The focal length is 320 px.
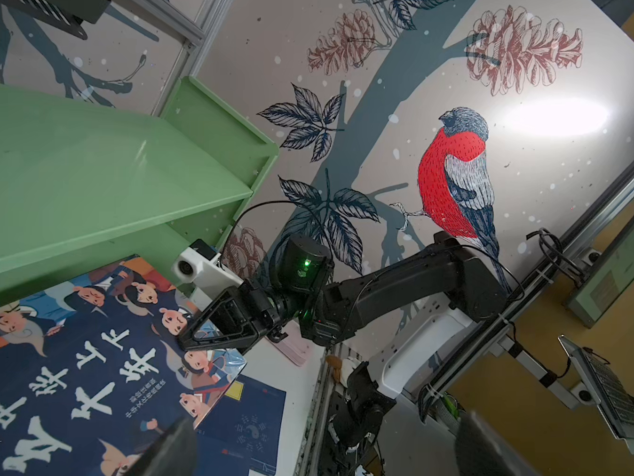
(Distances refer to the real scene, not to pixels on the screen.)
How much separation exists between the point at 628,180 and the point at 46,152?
102.0 centimetres

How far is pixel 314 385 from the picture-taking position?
70.1 centimetres

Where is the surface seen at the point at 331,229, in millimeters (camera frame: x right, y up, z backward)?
(39, 20, -849)

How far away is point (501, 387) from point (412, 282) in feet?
2.417

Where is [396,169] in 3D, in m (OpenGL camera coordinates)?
(0.197, 0.156, -0.784)

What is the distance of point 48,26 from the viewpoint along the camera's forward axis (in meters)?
0.544

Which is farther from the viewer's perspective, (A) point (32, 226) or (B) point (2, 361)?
(B) point (2, 361)

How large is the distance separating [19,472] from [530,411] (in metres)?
1.178

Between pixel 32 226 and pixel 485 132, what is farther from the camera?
pixel 485 132

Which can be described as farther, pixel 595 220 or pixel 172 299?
pixel 595 220

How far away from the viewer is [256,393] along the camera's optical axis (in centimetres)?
55.3

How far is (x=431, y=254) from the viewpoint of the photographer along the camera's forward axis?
489 mm

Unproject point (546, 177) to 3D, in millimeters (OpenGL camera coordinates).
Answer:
(540, 133, -742)

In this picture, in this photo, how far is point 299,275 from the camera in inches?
16.86

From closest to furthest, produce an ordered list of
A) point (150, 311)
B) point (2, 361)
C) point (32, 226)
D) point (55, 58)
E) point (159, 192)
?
point (32, 226) < point (2, 361) < point (150, 311) < point (159, 192) < point (55, 58)

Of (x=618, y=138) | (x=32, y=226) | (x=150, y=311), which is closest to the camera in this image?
(x=32, y=226)

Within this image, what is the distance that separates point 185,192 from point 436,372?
83.2 centimetres

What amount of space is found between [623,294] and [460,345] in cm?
44.1

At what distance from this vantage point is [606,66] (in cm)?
67.1

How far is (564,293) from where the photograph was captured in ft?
2.625

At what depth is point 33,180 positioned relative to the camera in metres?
0.236

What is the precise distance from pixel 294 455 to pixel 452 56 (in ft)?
2.676

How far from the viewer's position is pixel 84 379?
0.244 metres
